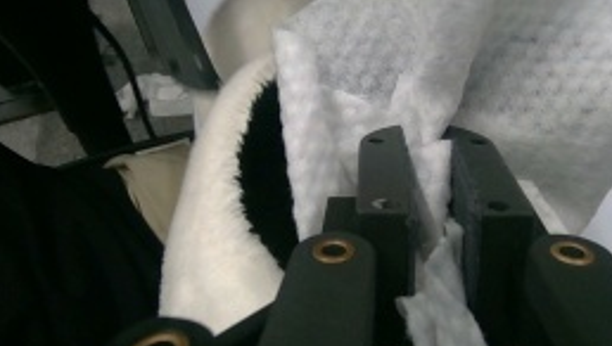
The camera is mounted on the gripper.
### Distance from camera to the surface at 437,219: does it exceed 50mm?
yep

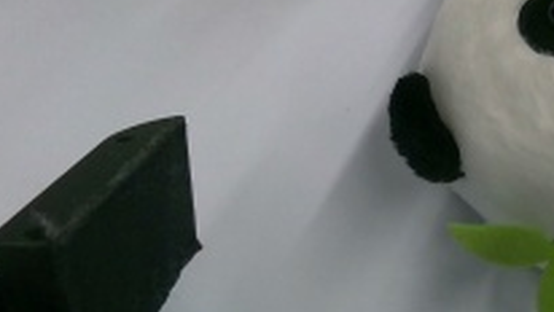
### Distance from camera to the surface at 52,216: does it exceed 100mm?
nope

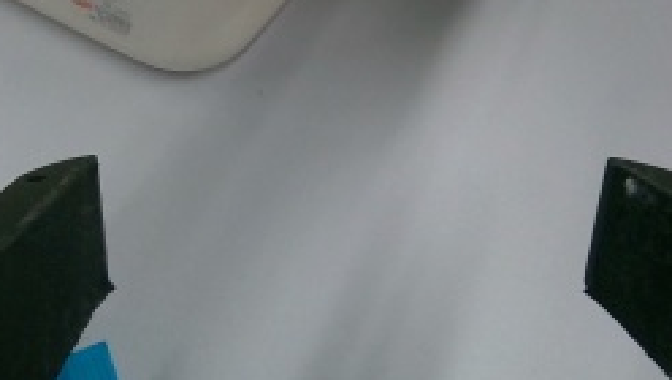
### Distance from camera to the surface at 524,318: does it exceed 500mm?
nope

